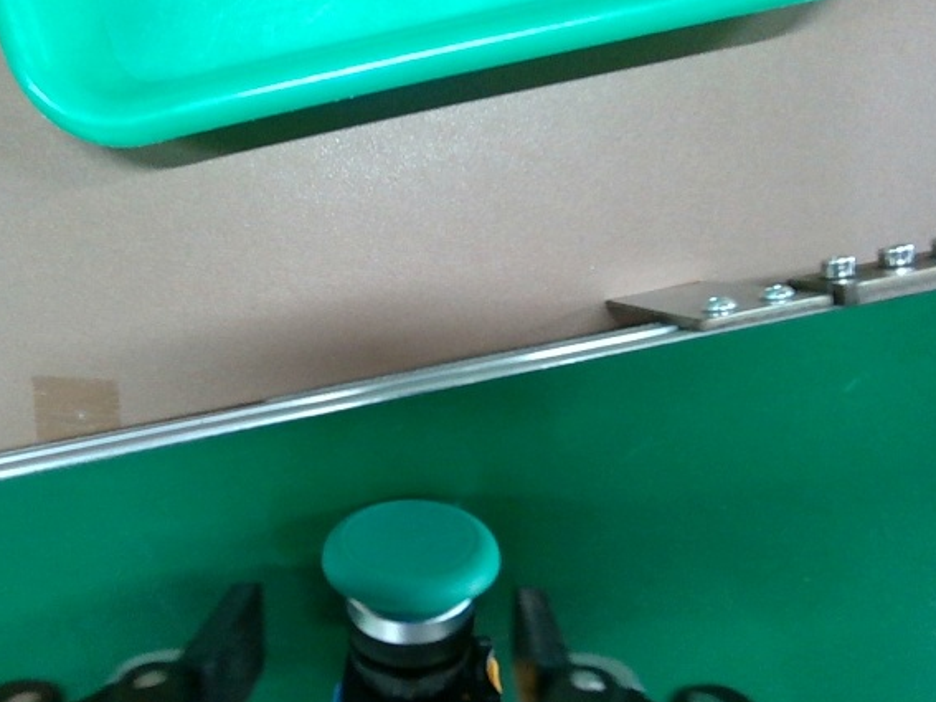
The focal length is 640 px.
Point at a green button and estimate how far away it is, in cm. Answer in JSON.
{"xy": [413, 557], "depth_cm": 13.4}
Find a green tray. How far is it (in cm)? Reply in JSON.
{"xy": [126, 65], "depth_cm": 19.5}
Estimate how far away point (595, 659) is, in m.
0.14
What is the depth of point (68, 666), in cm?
16.4
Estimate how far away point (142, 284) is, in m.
0.21
